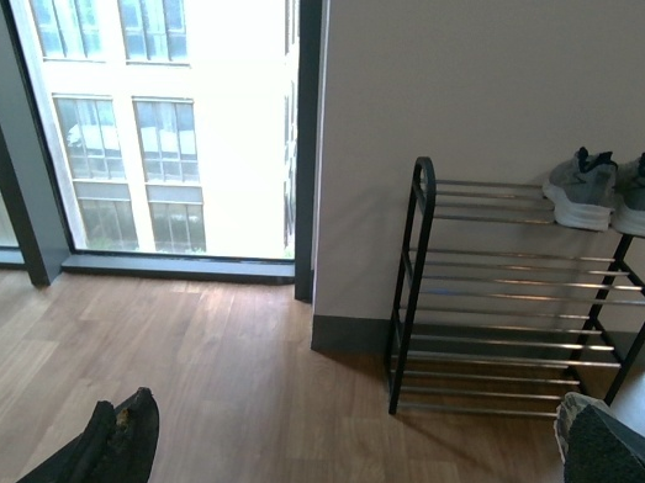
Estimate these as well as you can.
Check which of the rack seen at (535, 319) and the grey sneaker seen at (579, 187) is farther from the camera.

I think the rack.

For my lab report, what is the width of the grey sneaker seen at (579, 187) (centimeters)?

It's about 11.1 centimeters across.

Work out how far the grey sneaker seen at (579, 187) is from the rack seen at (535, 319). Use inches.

Estimated: 14.6 inches.

